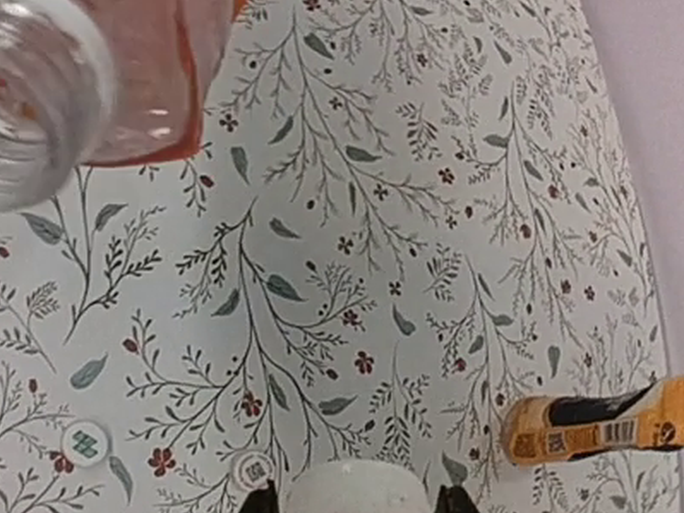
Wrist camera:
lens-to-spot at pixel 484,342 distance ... 0.50 m
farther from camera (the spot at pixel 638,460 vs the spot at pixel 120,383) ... the spot at pixel 638,460
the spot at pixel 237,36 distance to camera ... 0.47 m
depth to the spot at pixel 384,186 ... 0.50 m
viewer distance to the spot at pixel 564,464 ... 0.51 m
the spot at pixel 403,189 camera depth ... 0.51 m
